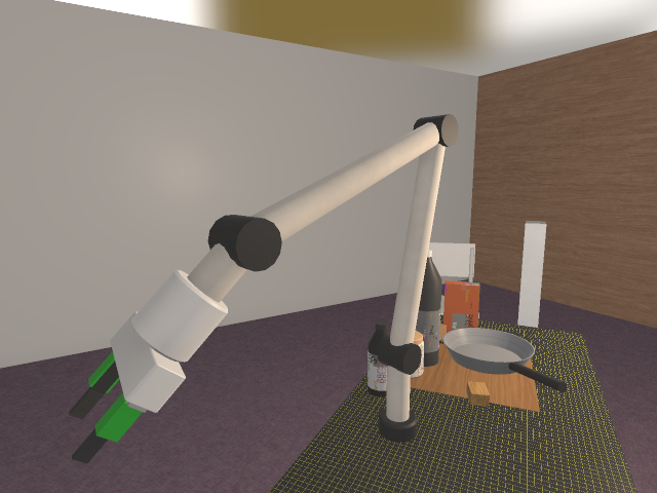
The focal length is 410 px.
Question: The box @ x=461, y=304 is how far from the block @ x=477, y=393?
1) 413mm
2) 201mm
3) 849mm
Answer: 1

Question: The pan @ x=495, y=350 is how far from the surface at x=136, y=343?
1) 735mm
2) 1044mm
3) 517mm
Answer: 2

Question: The surface at x=384, y=392 is how far from the surface at x=397, y=403?
1) 167mm
2) 64mm
3) 40mm
4) 103mm
Answer: 1

